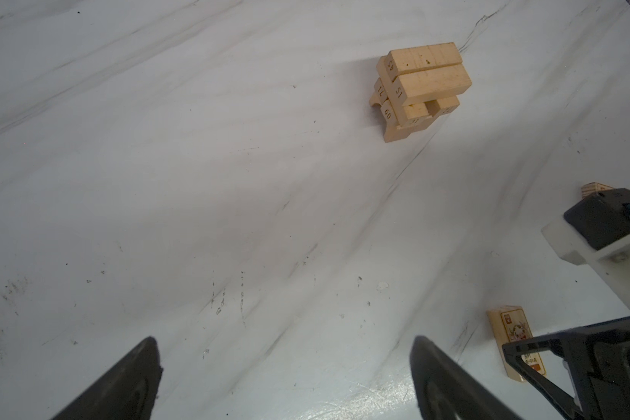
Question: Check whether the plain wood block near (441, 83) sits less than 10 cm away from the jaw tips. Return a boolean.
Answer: False

